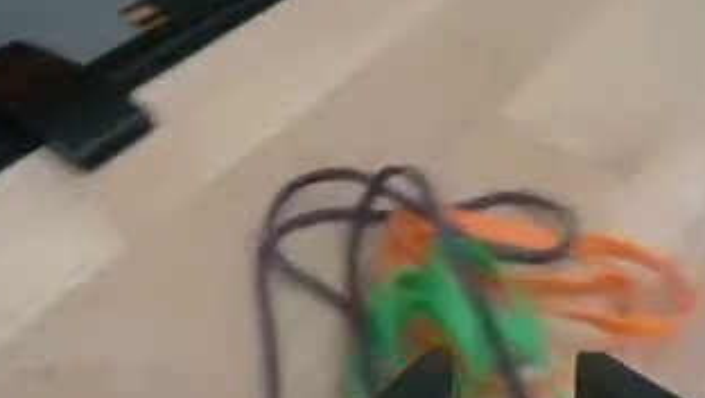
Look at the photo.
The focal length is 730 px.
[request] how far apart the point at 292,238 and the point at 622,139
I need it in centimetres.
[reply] 11.3
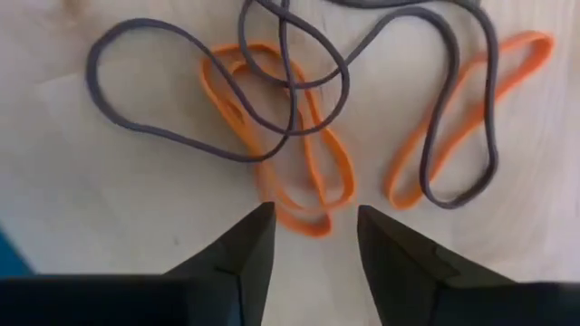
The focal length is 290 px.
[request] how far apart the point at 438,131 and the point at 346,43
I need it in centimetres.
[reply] 5.0
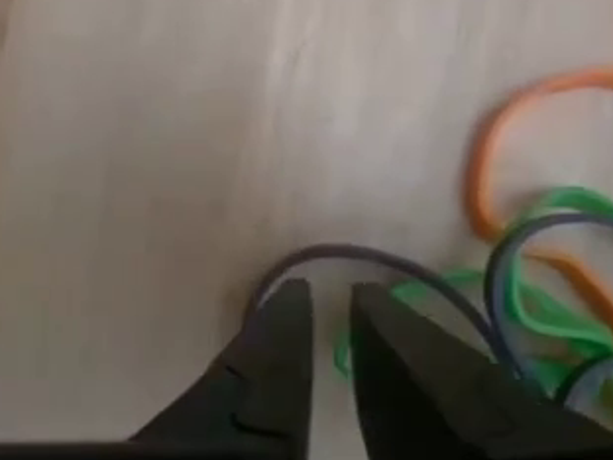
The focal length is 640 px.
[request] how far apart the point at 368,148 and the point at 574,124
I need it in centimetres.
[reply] 4.1
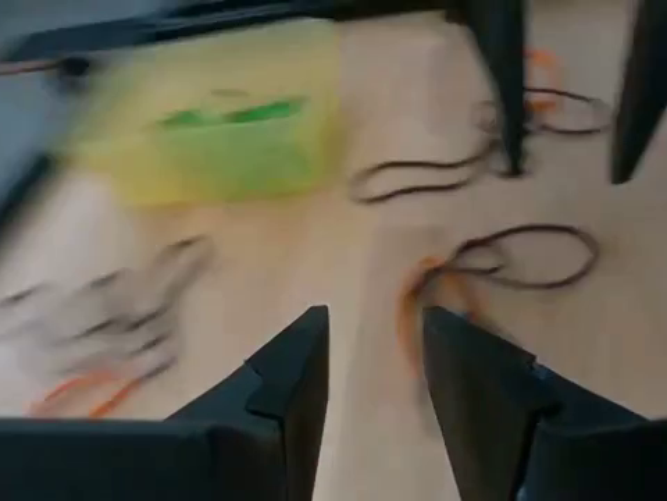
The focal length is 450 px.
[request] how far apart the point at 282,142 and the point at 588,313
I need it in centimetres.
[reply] 19.8
